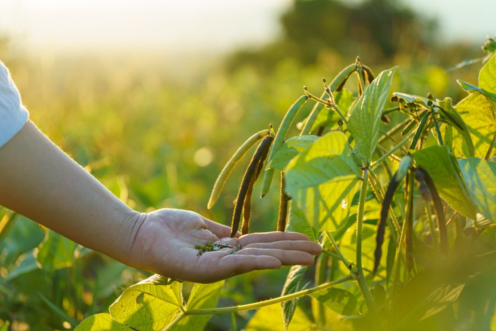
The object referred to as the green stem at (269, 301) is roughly 0.159 m long.
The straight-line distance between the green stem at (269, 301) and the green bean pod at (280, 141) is 0.148 m.
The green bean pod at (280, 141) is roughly 0.009 m across.
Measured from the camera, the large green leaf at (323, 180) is 0.576 m away.
